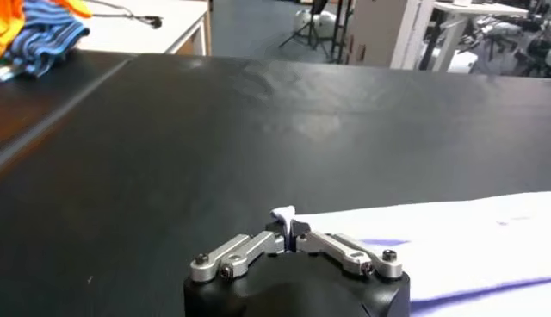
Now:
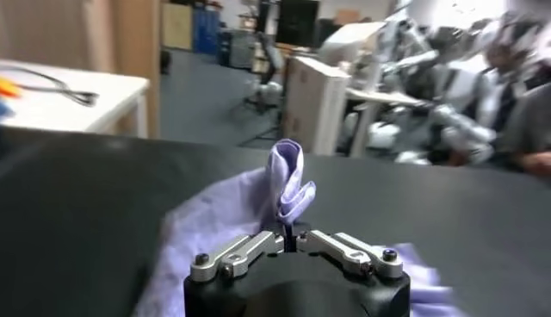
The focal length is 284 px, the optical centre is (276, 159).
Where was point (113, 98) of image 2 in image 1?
[179, 21]
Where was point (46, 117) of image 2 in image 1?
[117, 40]
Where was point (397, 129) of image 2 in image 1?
[474, 58]
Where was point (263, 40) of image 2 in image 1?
out of view
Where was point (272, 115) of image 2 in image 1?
[326, 49]
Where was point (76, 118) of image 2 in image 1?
[146, 40]
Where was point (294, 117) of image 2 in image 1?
[359, 44]
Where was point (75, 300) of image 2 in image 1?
[201, 218]
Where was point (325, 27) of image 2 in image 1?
out of view
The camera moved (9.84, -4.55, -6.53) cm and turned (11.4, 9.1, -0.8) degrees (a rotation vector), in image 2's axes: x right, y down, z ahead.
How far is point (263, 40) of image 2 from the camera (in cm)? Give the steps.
Match in image 1: out of view, so can't triangulate
Depth ≈ 334.4 cm
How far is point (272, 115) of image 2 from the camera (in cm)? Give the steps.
Match in image 1: (326, 49)
Lens distortion: small
Without the rotation = (326, 49) rotated by (-11.4, -9.1, 0.8) degrees = (280, 112)
Parallax in x = 280 − 272 = 8 px, too small to triangulate
Depth ≈ 349.2 cm
